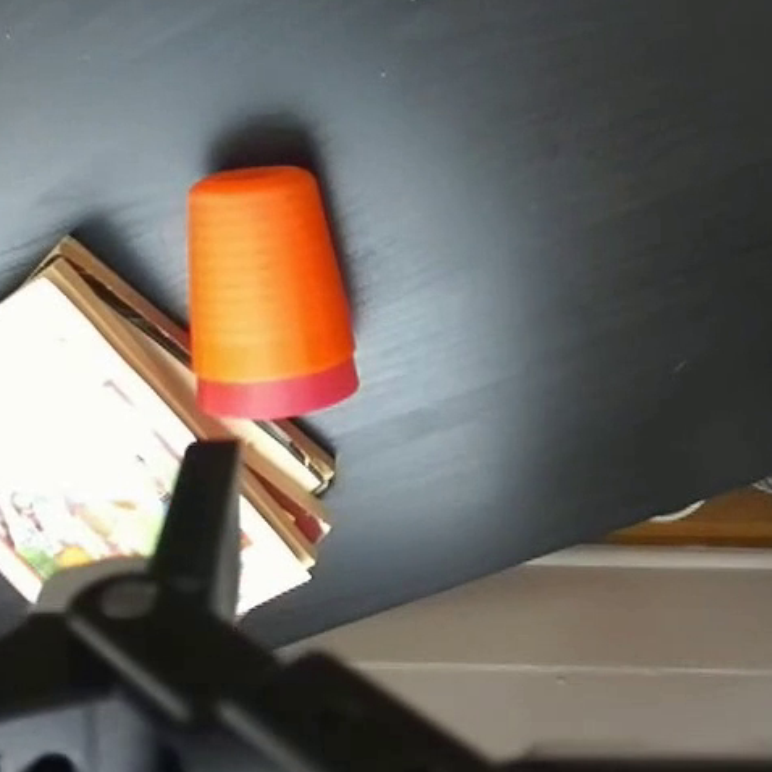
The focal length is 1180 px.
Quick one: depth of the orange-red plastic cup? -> 20.0 inches.
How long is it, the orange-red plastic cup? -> 4.3 inches.
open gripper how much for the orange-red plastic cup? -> 2.7 inches.
